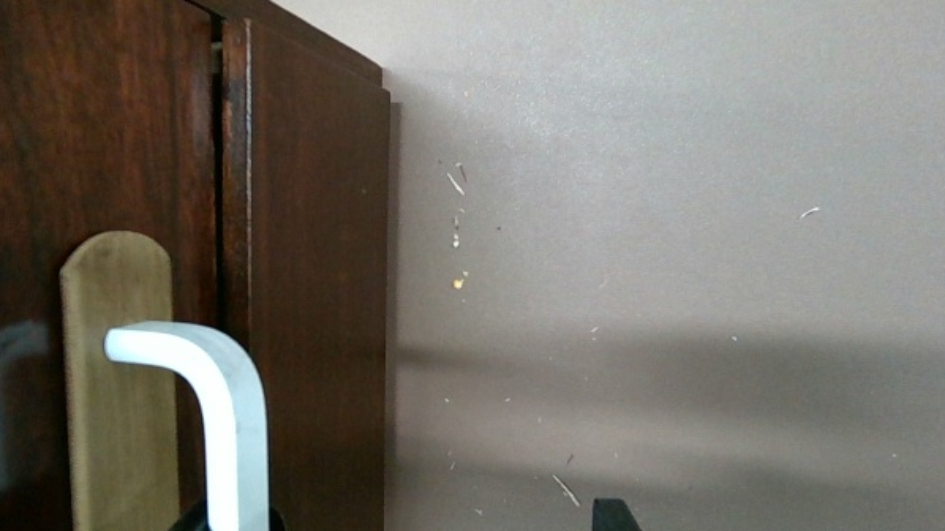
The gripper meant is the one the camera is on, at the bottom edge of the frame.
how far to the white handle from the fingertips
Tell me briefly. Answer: Roughly 3 inches.
